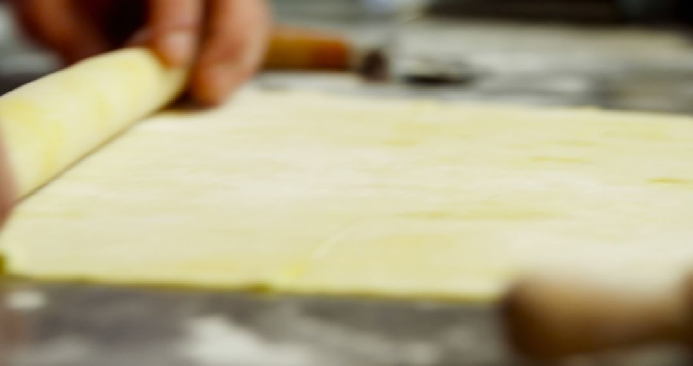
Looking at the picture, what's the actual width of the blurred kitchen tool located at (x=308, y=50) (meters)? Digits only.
0.04
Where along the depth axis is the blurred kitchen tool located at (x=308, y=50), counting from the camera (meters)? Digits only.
1.37
